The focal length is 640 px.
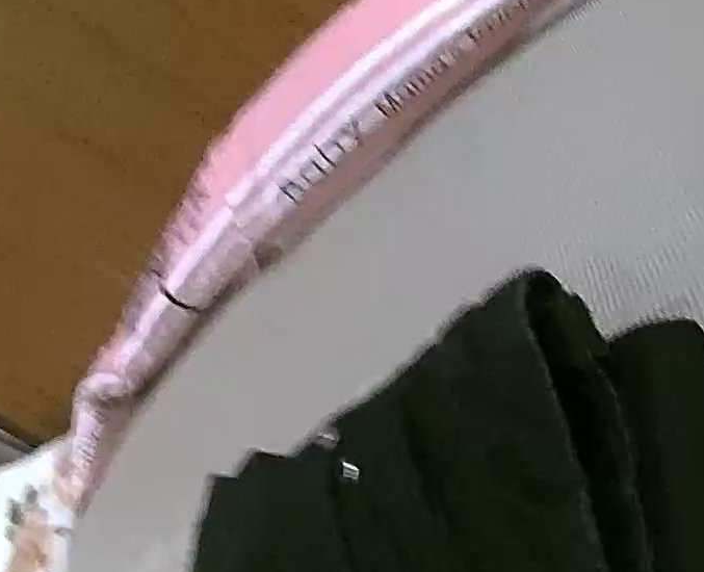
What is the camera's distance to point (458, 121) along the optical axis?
47.6cm

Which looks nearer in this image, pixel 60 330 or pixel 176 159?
pixel 176 159

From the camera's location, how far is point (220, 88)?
0.734 meters

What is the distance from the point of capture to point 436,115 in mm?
517

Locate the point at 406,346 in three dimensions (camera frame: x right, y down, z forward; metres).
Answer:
(0.030, 0.033, 0.347)

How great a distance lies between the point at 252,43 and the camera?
0.691m

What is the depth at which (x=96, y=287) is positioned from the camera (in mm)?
989

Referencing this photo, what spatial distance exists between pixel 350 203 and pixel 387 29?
0.498ft

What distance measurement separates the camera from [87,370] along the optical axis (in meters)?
1.139

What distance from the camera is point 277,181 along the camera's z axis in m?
0.574

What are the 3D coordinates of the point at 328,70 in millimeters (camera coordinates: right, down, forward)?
(-29, -188, 537)

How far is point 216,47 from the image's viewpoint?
2.283 feet

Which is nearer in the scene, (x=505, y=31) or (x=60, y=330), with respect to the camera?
(x=505, y=31)

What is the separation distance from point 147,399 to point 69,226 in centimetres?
30.6

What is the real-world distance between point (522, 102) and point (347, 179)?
0.632 ft

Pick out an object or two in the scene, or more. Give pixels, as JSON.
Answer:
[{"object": "wood headboard", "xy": [18, 6]}]

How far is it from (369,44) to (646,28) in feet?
0.751

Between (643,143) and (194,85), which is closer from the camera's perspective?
(643,143)
